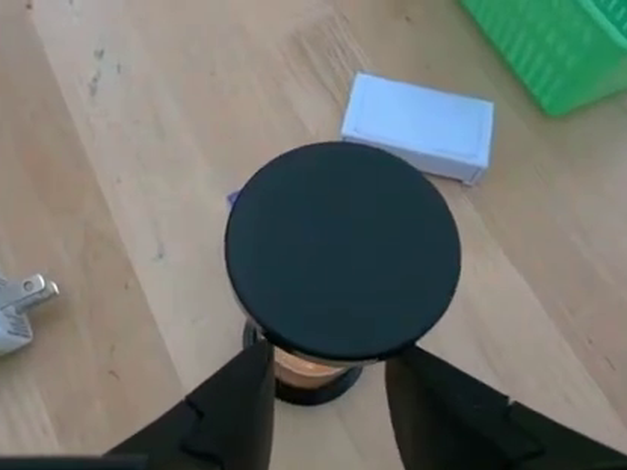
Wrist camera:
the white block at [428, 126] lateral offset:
5.0 centimeters to the right
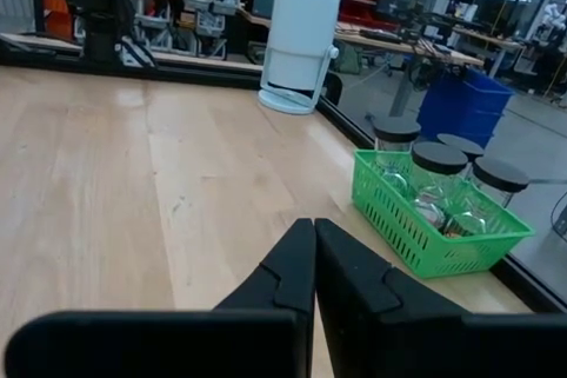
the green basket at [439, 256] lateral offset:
12.5 centimeters to the right
